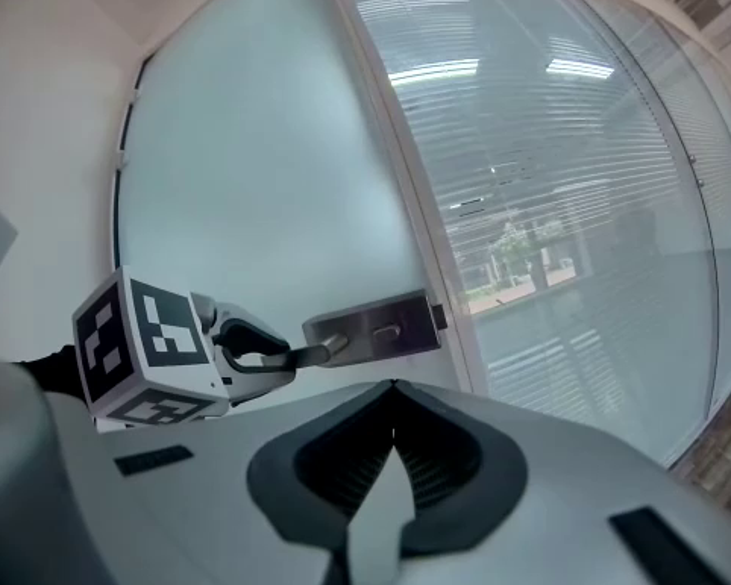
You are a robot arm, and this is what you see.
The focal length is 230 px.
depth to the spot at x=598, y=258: 35.9 centimeters
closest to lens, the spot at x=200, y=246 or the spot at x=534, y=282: The spot at x=534, y=282
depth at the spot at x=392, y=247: 42.7 centimeters
